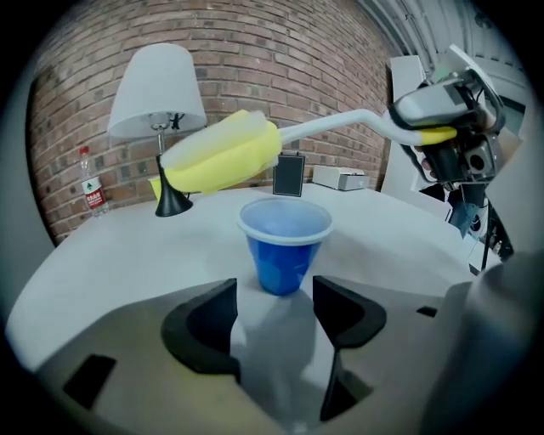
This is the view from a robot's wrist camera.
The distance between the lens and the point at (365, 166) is 78.7 centimetres.
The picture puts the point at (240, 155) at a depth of 6.8 centimetres.
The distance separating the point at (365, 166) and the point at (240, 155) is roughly 104.2 centimetres.
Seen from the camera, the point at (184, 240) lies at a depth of 17.8 centimetres.
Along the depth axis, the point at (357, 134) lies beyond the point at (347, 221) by 37.9 centimetres.
